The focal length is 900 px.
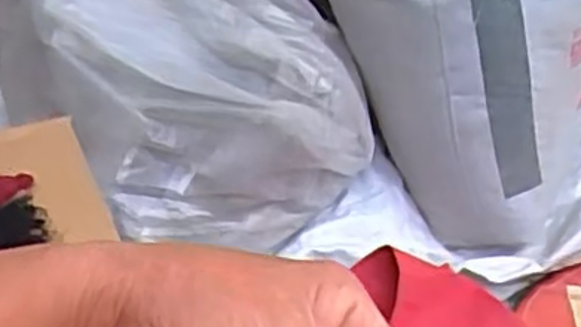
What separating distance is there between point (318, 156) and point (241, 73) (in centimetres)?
11.1

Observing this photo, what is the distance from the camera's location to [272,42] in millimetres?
896

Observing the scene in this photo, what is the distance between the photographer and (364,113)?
952mm

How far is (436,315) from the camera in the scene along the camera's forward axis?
0.880 m

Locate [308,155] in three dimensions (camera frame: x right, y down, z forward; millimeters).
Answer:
(17, -8, 881)

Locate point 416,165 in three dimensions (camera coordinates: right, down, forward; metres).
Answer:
(0.139, 0.003, 0.994)

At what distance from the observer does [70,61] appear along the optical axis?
855 mm

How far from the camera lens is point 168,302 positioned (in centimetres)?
29.2

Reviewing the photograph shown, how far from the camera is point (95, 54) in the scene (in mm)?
850

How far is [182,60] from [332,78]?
155 mm

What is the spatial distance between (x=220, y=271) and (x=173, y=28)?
0.608 meters

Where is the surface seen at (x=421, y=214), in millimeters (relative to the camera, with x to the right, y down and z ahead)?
(148, 58, 1018)

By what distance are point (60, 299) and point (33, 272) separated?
0.52 inches

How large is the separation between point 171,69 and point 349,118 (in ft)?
0.630

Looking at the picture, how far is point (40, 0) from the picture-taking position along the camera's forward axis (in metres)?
0.859

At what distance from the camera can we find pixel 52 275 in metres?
0.307

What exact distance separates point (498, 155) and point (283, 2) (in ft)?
0.930

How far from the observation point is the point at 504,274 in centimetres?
97.8
